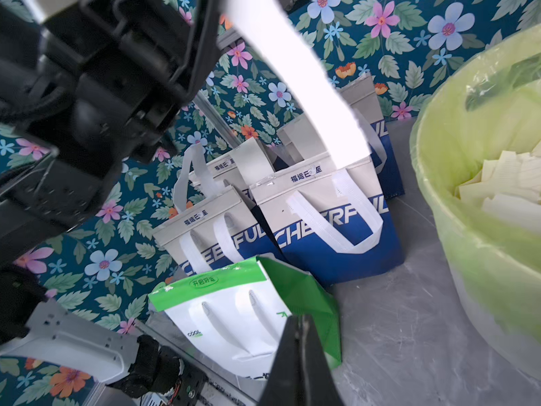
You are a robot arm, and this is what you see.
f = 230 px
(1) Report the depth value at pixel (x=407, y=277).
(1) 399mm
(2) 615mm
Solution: 1
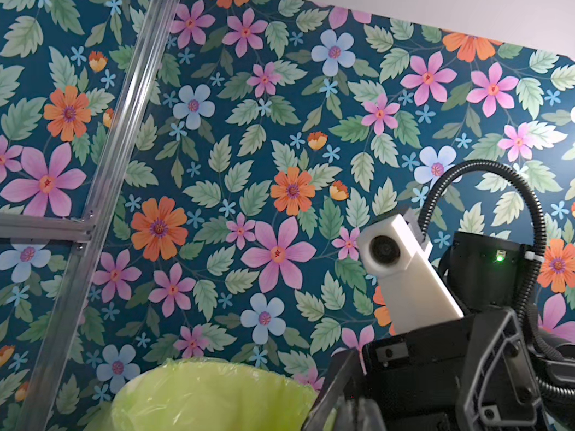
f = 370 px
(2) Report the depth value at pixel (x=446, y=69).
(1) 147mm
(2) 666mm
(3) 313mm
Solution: 2
